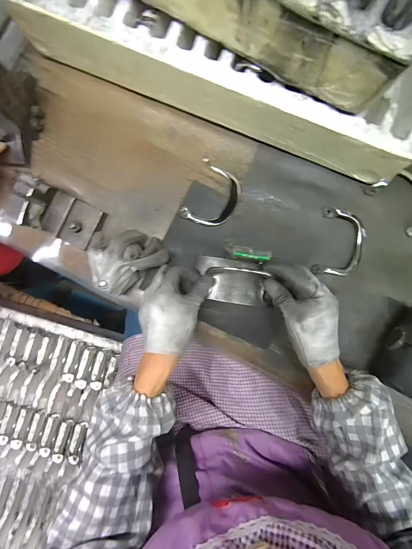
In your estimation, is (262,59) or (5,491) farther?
(5,491)

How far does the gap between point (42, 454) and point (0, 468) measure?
0.102m

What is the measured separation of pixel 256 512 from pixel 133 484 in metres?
0.147

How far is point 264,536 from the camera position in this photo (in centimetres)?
23.0

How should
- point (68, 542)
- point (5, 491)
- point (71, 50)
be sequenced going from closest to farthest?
point (68, 542) < point (71, 50) < point (5, 491)

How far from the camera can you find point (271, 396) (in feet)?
1.443

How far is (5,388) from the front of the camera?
62.5cm

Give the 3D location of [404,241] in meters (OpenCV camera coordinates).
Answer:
(0.297, -0.049, 0.403)

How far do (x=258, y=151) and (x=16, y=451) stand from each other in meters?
0.828

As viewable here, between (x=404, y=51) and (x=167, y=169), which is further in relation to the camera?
(x=167, y=169)

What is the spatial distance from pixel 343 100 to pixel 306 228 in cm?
16.0

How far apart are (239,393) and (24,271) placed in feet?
2.365

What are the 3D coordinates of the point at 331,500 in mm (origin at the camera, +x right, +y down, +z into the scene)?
(175, 316, 375)

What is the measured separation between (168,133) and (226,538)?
0.479m

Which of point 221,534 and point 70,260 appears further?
point 70,260

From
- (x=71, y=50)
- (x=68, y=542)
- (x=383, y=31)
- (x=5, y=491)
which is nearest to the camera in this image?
(x=383, y=31)

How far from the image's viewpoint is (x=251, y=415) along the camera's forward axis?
0.430 meters

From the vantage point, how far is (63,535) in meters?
0.278

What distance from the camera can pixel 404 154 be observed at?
1.020 ft

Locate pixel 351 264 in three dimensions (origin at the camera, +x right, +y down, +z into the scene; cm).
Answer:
(21.4, -1.5, 39.6)

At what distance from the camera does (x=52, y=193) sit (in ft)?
1.194

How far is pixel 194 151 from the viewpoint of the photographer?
15.98 inches

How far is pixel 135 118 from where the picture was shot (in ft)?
1.341
